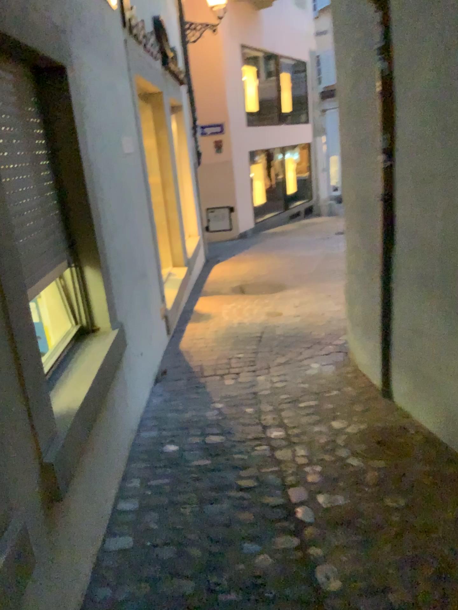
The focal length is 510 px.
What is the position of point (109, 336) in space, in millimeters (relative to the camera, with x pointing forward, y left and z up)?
(2324, 540, -172)

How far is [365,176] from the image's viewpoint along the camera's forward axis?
2836 mm

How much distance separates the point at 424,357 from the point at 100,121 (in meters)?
2.01

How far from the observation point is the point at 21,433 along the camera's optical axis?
1.29 meters

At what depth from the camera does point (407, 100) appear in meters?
2.21

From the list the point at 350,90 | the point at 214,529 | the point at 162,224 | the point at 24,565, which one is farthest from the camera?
the point at 162,224

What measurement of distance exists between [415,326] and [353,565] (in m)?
1.18

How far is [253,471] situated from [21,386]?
4.36 feet

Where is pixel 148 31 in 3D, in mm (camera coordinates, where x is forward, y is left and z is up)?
(4695, 739, 2472)

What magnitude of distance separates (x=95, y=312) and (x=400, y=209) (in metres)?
1.53

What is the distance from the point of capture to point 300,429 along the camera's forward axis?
269 cm

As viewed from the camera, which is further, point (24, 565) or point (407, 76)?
point (407, 76)

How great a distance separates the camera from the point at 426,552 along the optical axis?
1722 mm

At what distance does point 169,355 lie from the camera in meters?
4.04

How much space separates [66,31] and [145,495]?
1.98 meters

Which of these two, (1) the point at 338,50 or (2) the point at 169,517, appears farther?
(1) the point at 338,50

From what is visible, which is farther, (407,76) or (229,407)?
(229,407)

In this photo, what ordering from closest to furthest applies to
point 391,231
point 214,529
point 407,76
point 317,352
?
point 214,529 < point 407,76 < point 391,231 < point 317,352

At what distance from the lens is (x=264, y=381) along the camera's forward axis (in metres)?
3.37

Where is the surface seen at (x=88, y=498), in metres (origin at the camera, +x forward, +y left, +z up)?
(1.79, 0.49, -0.70)

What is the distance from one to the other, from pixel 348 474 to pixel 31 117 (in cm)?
195

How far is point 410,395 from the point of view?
2604 millimetres

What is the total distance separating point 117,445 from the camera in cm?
229
